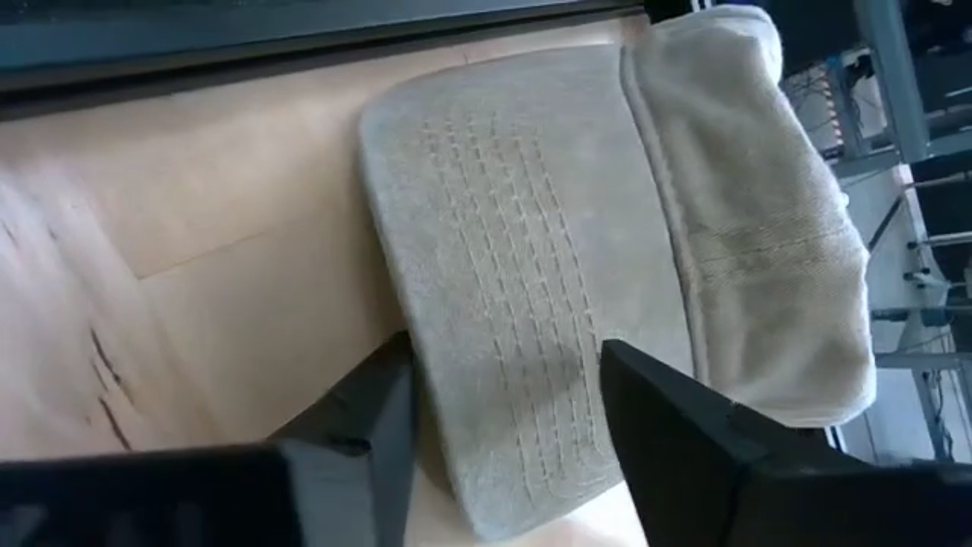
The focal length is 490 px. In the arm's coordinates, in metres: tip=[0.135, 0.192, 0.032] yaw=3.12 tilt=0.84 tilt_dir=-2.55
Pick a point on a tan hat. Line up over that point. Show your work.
Tan hat: pixel (609, 242)
Going straight down, the gripper lands at: (521, 362)
Error right in the image: about 0.020 m
Error up in the image: about 0.028 m
Image right, in the arm's axes = (cos(yaw), sin(yaw)) = (cos(3.12), sin(3.12)) = (-1.000, 0.022)
Image up, in the arm's axes = (-sin(yaw), cos(yaw)) = (-0.022, -1.000)
Move = error right * image right + error up * image up = 0.020 * (-1.000, 0.022) + 0.028 * (-0.022, -1.000) = (-0.021, -0.028) m
Goal = tip + move = (0.135, 0.192) + (-0.021, -0.028) = (0.114, 0.164) m
Distance to move = sqrt((-0.021)^2 + (-0.028)^2) = 0.035 m
Lined up to begin with (within 0.02 m)? 0.035 >= 0.02, so no
